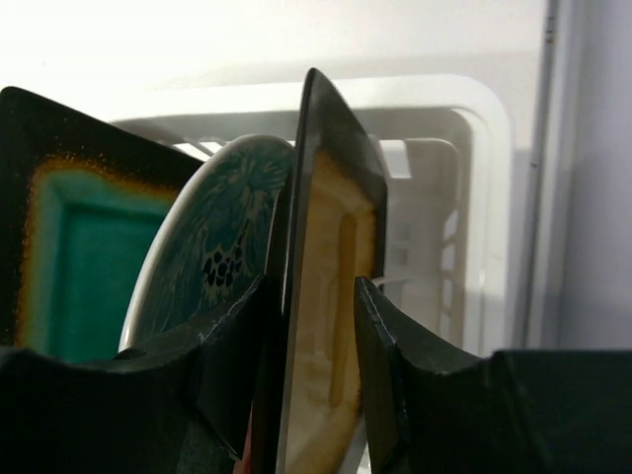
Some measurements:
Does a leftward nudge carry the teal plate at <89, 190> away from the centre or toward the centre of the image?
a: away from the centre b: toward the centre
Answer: a
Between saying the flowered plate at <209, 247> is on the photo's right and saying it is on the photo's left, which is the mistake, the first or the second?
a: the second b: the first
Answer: b
